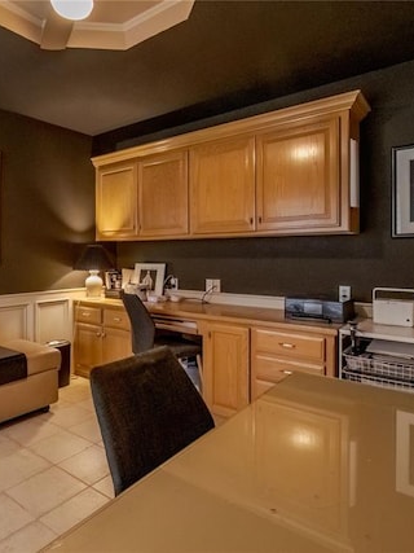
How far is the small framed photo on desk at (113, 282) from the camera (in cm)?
431.6
